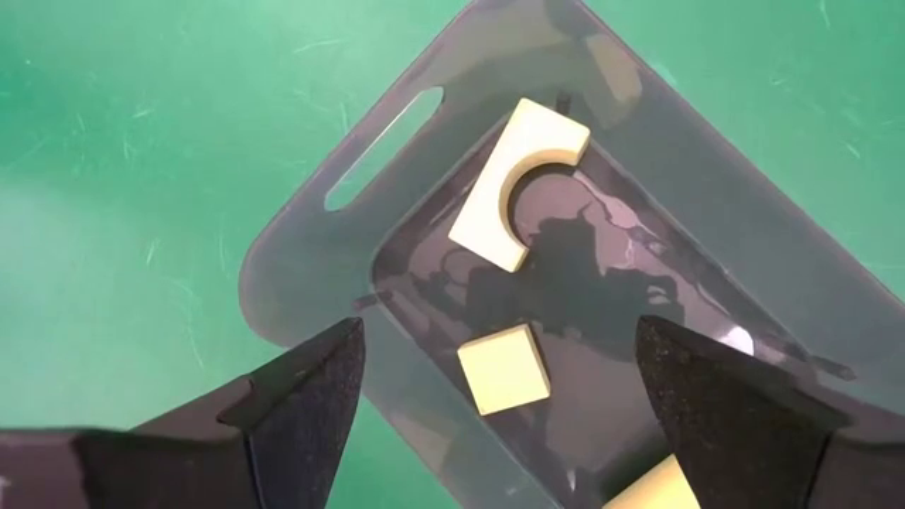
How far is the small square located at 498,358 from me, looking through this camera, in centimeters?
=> The small square located at 498,358 sits about 18.8 centimeters away.
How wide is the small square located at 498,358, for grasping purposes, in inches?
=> Probably around 1.2 inches.
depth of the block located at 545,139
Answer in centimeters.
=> I'd say 16.9 centimeters.
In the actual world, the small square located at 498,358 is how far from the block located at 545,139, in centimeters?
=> Approximately 8.9 centimeters.
